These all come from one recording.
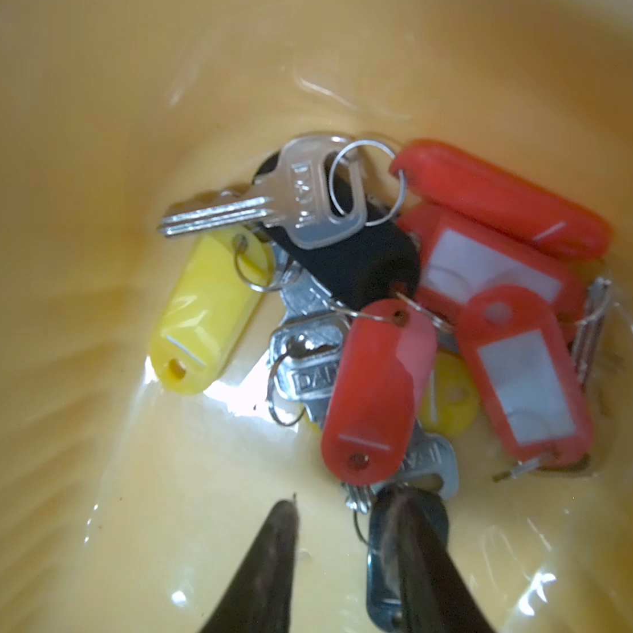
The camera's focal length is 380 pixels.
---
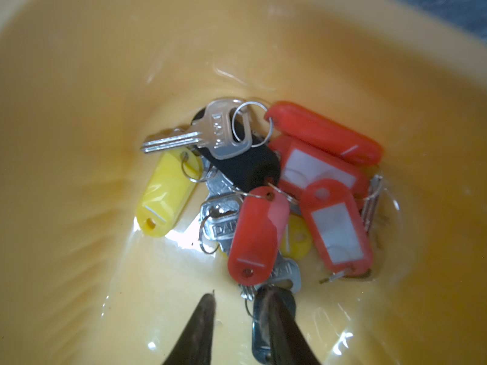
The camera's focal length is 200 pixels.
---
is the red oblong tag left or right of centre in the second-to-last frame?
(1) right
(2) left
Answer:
(1)
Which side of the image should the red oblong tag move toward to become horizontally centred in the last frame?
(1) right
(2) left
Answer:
(2)
